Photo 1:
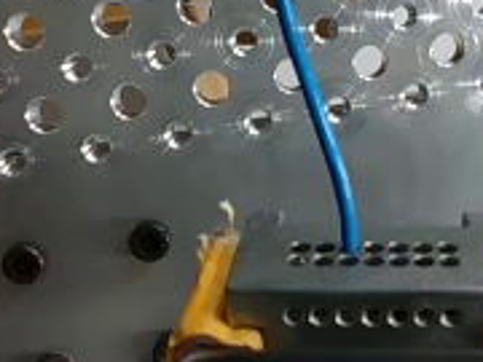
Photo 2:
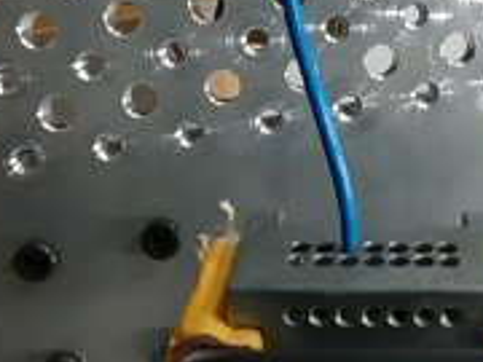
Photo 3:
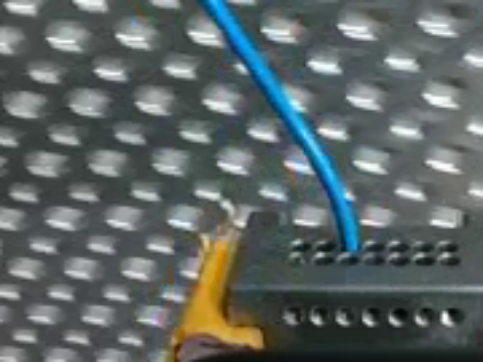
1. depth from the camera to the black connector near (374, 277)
Measured from the camera, the black connector near (374, 277) is 11.4 centimeters away.
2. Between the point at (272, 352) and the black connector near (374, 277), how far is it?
Going straight from the black connector near (374, 277) to the point at (272, 352) covers 3.2 centimeters.
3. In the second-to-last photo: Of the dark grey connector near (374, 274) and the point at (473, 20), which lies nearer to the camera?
Between the dark grey connector near (374, 274) and the point at (473, 20), the lens is nearest to the dark grey connector near (374, 274).
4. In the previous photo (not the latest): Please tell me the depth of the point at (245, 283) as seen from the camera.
The picture puts the point at (245, 283) at a depth of 11.3 centimeters.
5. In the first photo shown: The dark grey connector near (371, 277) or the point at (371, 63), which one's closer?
Comparing how far the point at (371, 63) and the dark grey connector near (371, 277) are from the camera, the nearer is the dark grey connector near (371, 277).
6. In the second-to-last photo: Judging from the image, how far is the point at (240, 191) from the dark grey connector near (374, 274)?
The estimated distance from the dark grey connector near (374, 274) to the point at (240, 191) is 9.6 centimeters.
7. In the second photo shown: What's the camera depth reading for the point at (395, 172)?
From the lens, the point at (395, 172) is about 20.4 centimeters away.
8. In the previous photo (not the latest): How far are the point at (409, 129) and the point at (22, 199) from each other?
The estimated distance from the point at (22, 199) to the point at (409, 129) is 9.7 centimeters.
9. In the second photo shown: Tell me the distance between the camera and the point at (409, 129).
The depth of the point at (409, 129) is 20.2 centimeters.
